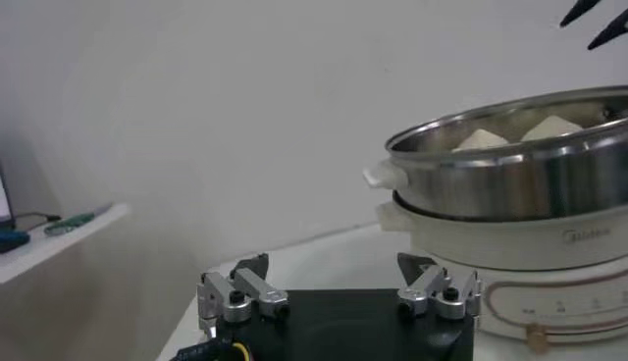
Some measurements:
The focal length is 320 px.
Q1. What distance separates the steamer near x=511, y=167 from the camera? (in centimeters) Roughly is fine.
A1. Depth: 28 cm.

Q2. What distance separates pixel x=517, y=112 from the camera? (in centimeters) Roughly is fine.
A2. Depth: 49 cm.

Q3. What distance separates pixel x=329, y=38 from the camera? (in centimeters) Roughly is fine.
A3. Depth: 66 cm.

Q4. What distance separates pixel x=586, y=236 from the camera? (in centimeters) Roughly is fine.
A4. Depth: 28 cm.

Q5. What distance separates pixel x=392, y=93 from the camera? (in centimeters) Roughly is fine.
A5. Depth: 69 cm.

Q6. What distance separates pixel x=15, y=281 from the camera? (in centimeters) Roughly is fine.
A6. Depth: 78 cm.

